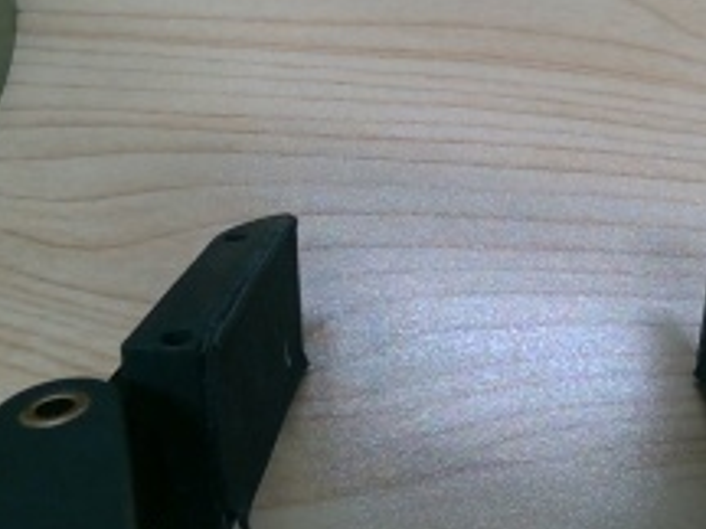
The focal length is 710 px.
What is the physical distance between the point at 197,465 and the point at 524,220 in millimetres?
70

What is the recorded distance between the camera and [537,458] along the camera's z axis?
3.91 inches

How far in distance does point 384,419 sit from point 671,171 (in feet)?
0.22

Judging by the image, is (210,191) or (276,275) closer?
(276,275)

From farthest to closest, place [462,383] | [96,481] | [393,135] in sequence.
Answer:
1. [393,135]
2. [462,383]
3. [96,481]

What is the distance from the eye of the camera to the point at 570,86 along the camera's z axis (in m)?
0.13

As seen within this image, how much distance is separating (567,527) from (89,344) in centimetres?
7.5

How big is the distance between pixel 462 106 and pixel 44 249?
76mm

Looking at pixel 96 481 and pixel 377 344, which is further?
pixel 377 344

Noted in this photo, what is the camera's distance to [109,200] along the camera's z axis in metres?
0.13

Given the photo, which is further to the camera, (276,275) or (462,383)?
(462,383)

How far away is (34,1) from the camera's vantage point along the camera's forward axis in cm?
15.1

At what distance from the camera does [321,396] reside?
10.7 centimetres

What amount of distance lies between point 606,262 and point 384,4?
70 millimetres

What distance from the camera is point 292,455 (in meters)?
0.10

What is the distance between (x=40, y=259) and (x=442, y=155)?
2.70 inches

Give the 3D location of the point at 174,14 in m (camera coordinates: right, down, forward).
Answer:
(-0.035, -0.051, 0.146)

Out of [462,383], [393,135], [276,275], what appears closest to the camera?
[276,275]

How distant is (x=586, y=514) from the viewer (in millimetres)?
95

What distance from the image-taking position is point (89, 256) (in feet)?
0.40

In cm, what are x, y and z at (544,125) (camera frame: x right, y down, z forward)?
(3.5, -2.5, 12.5)

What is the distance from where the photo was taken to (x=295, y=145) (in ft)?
0.42

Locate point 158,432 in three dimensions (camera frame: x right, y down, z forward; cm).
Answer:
(-1.8, 1.5, 6.9)
